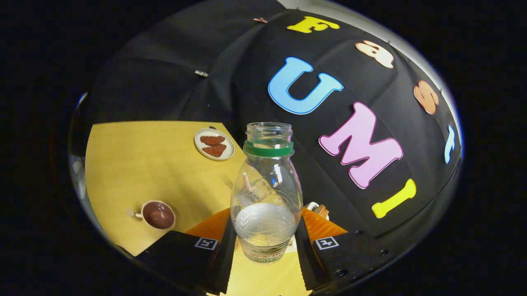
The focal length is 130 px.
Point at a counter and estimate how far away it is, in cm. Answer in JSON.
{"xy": [157, 164], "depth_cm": 34.8}
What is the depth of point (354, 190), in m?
0.485
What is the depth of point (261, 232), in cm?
8.8
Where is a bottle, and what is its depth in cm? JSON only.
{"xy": [266, 193], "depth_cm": 8.8}
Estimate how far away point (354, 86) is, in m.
0.414
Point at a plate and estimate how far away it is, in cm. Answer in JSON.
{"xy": [225, 139], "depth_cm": 68.4}
